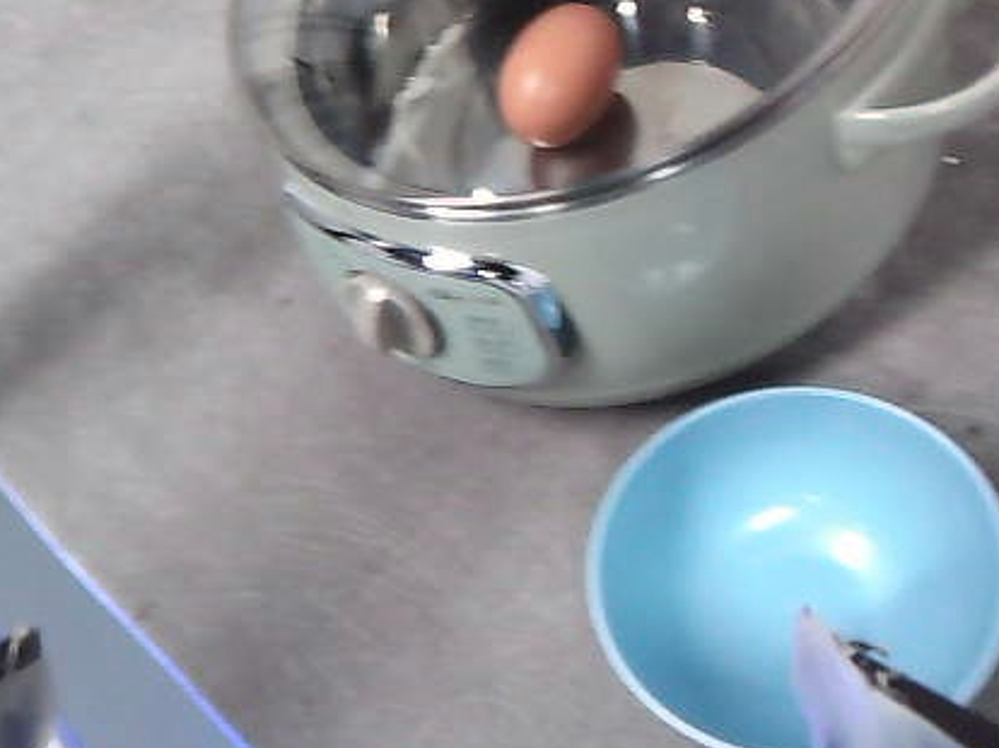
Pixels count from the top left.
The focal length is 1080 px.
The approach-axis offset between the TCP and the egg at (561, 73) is 31.3 centimeters.
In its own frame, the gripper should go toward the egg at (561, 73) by 4.8 centimeters to the right and 5.7 centimeters up.
